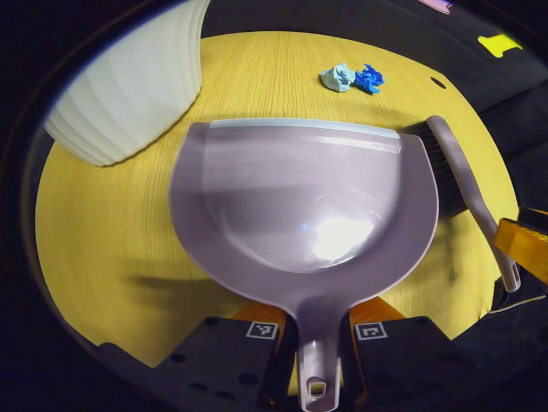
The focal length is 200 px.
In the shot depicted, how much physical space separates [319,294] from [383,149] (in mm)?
148

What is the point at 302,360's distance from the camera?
0.080 metres

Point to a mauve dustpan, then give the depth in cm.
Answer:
[304,196], 15.3 cm

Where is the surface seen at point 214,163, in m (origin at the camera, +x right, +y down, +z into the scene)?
(-0.052, -0.040, 0.156)

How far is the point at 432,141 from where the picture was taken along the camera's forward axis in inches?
6.38

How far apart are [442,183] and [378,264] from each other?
146 millimetres

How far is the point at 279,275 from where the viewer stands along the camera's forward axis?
0.424 ft

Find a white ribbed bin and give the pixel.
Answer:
[133,98]

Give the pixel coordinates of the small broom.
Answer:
[463, 183]

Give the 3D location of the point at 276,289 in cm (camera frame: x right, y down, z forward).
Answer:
(-0.1, 5.9, 11.3)

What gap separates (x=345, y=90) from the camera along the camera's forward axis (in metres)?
0.197

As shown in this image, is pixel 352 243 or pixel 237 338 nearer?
pixel 237 338

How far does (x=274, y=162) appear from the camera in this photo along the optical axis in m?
0.156

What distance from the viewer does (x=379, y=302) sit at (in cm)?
8.8

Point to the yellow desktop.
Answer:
(109,233)

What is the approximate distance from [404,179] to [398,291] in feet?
0.420

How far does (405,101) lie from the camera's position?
0.706ft

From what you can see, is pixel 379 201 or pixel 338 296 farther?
pixel 379 201

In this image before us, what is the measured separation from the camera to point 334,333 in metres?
0.085

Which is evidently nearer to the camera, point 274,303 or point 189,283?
point 274,303

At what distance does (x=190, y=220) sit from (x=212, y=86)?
190 millimetres
